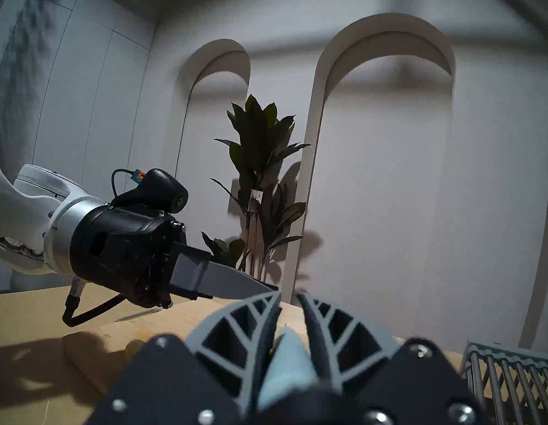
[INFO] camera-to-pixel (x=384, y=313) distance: 5 ft.
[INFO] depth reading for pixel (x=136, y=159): 8 ft.
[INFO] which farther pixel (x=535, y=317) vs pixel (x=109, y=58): Pixel (x=109, y=58).
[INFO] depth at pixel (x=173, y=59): 7 ft.
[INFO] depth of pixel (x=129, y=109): 8 ft.
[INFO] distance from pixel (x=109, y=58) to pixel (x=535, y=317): 11 ft.
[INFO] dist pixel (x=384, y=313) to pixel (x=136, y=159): 8 ft.
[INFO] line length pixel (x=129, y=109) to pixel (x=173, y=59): 2 ft.
